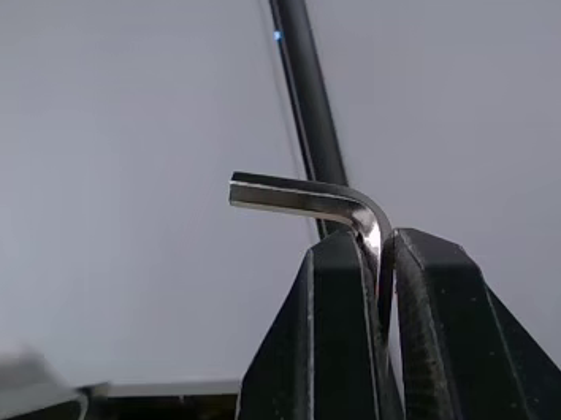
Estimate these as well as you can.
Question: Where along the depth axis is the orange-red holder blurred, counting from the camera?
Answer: No orange-red holder blurred in view, so I can't say.

